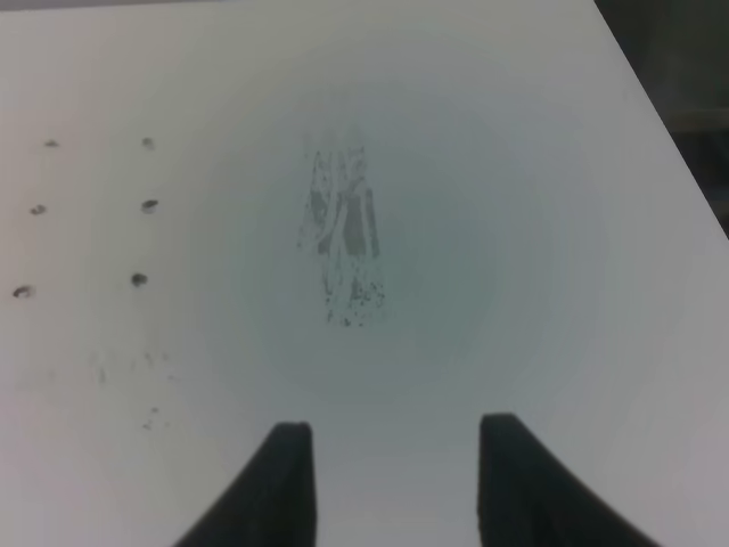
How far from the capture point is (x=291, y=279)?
0.452 meters

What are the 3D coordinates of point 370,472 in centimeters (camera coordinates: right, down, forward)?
(0.5, 10.5, 37.1)

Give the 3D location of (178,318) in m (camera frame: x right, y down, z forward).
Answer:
(-0.115, 0.025, 0.432)

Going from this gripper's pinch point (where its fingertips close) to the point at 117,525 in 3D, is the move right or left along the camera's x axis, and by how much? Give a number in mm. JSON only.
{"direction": "left", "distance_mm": 42}

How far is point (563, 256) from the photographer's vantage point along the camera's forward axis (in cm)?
46.8

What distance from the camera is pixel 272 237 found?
0.475 meters

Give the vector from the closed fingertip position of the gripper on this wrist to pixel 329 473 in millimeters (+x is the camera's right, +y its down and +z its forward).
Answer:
(-22, 74, 251)

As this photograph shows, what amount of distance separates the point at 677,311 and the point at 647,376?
2.27 inches

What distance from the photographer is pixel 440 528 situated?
1.164ft

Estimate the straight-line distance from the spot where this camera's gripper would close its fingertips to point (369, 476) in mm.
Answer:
262

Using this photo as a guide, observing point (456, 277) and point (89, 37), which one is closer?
point (456, 277)

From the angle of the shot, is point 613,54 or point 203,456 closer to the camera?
point 203,456

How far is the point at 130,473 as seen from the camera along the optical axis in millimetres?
109

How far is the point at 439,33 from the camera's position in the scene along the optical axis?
0.638m

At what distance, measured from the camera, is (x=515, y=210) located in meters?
0.495

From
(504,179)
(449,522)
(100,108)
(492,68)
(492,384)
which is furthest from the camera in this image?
(492,68)

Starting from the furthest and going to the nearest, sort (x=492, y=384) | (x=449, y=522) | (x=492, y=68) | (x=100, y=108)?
(x=492, y=68), (x=100, y=108), (x=492, y=384), (x=449, y=522)

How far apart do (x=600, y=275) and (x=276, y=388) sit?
22.7 cm

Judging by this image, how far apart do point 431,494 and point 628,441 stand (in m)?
0.116

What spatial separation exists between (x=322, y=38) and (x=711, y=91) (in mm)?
951

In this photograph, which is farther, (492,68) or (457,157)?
(492,68)

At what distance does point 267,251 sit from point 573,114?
0.282m

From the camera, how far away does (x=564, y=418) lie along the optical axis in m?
0.394

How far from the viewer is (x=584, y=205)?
1.639 feet

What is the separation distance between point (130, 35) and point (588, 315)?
46.9 centimetres

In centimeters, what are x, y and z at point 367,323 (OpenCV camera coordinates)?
(0.3, 2.8, 43.1)

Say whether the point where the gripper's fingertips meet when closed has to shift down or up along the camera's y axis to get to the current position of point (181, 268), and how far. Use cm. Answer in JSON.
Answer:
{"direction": "up", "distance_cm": 3.7}
